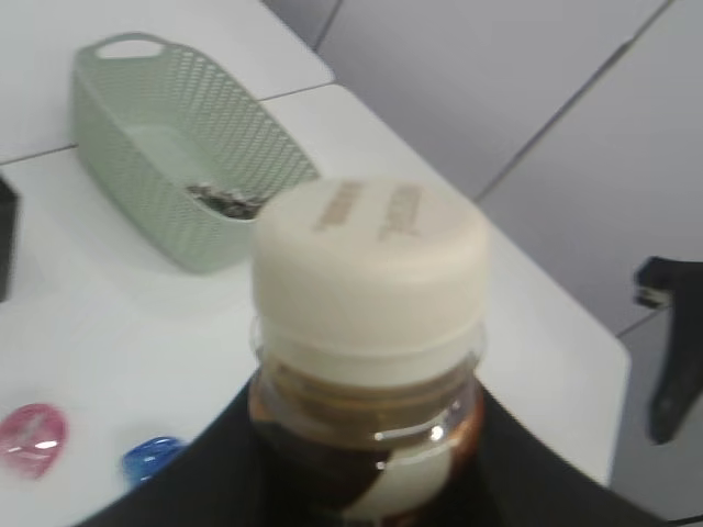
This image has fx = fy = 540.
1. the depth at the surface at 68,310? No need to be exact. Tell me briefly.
It's 40 cm away.
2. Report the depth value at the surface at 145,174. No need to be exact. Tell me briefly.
42 cm or so.
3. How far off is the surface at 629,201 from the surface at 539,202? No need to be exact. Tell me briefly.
I get 13 cm.
